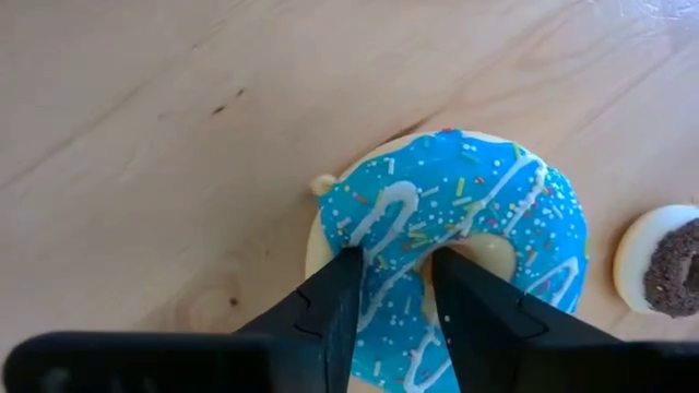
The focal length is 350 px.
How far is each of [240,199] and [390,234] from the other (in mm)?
45

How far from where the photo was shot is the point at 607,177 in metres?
0.15

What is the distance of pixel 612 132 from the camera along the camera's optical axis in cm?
14.3

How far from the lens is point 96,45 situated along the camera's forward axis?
3.39 inches

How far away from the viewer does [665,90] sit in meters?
0.15

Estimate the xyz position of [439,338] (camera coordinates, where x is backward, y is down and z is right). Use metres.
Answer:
(-0.099, 0.039, 0.024)

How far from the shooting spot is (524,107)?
0.419 ft

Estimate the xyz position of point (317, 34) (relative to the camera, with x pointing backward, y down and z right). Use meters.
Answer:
(-0.101, -0.048, -0.010)

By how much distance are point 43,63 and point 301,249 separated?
0.265ft

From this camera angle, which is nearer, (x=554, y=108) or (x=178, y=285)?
(x=178, y=285)

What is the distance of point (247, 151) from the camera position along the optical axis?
102 mm

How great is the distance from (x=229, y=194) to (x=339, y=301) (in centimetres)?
5.1

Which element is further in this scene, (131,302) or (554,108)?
(554,108)

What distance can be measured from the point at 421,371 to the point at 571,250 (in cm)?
5.5

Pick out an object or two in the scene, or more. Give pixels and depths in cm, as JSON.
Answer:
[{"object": "large blue-iced donut", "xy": [459, 251], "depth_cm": 9.8}]

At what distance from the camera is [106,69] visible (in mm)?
88

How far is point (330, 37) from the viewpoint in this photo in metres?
0.10
